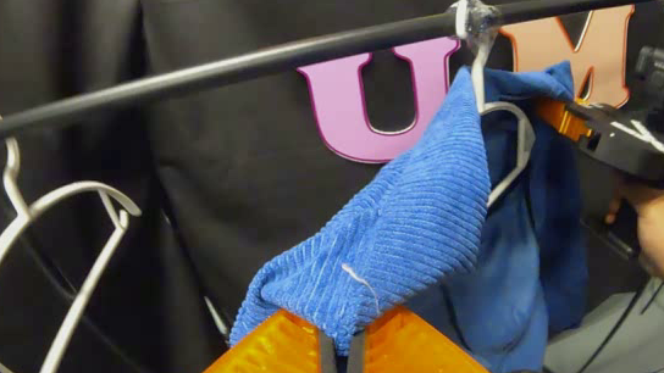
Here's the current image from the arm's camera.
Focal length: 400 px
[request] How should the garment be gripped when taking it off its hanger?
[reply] Gently, without snagging the fabric
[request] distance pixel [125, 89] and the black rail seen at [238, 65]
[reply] Roughly 7.3 cm in a straight line.
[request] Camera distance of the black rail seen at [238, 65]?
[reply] Close to 21.4 cm.
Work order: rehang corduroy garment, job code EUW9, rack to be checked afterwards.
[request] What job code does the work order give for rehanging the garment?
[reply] EUW9
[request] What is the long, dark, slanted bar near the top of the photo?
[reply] It is a rail for hanging clothes.
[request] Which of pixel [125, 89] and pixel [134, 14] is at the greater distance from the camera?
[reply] Pixel [134, 14] is further.
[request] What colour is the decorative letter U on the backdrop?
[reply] Pinkish purple
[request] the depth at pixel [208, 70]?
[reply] I'd estimate 21.1 cm.
